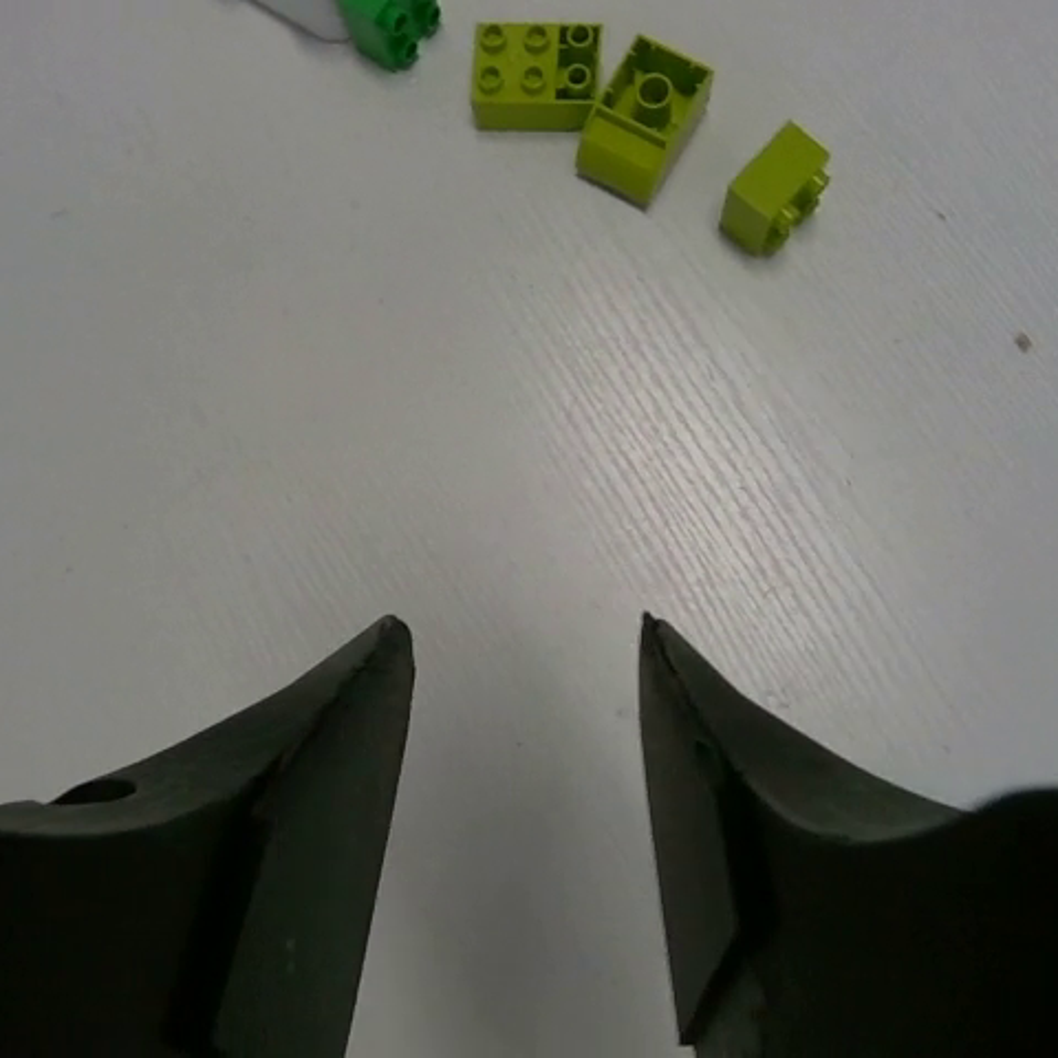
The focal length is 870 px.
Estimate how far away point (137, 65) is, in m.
0.349
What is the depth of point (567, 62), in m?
0.319
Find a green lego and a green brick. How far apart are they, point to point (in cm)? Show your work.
Green lego: at (651, 109), depth ≈ 30.8 cm
Green brick: at (783, 181), depth ≈ 29.0 cm
Offset across the image ≈ 5.4 cm
Depth offset = 30.8 - 29.0 = 1.8 cm
Distance = √(offset across the image² + depth offset²) = √(5.4² + 1.8²) = 5.7 cm
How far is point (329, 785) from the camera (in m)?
0.098
